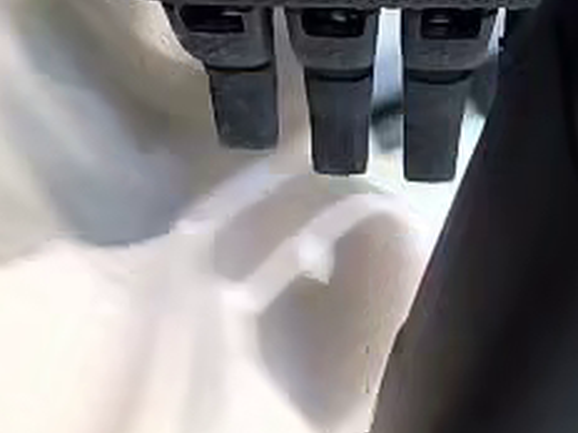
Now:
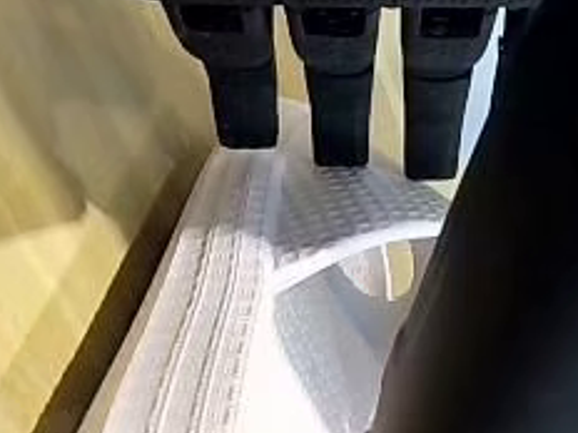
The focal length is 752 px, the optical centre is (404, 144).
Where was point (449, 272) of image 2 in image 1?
on the gripper
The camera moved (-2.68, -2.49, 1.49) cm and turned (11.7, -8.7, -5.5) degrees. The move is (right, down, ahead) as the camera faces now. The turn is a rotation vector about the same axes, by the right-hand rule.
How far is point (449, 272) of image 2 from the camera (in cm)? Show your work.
In image 1: it moves with the camera, so can't triangulate
Estimated depth ≈ 6.3 cm
